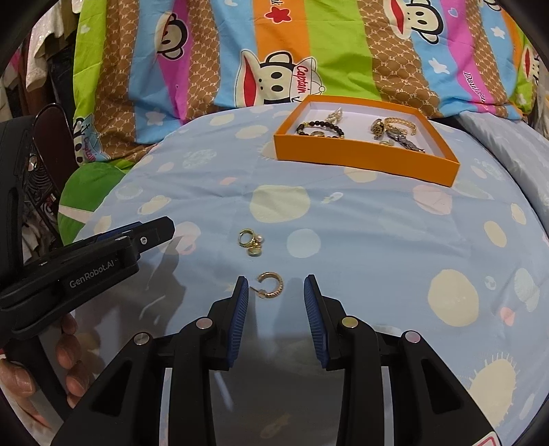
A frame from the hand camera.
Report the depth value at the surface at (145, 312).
133 millimeters

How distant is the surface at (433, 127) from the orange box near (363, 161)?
157 millimeters

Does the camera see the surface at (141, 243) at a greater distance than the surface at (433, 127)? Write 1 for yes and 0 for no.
0

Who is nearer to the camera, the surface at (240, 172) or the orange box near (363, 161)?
the orange box near (363, 161)

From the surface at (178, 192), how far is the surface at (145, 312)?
142 millimeters

